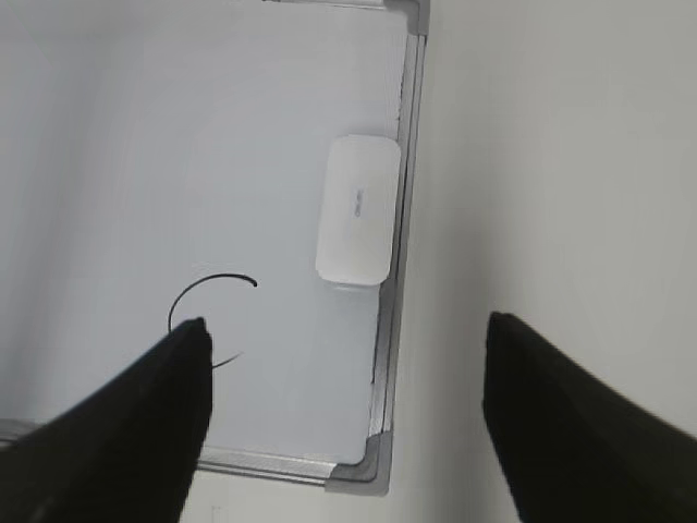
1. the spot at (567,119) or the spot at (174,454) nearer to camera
the spot at (174,454)
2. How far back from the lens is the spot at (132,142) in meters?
about 0.501 m
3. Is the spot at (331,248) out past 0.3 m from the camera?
yes
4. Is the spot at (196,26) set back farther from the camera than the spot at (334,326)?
yes
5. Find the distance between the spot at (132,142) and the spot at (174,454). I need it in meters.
about 0.458 m
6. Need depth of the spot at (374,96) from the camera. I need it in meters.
about 0.501 m
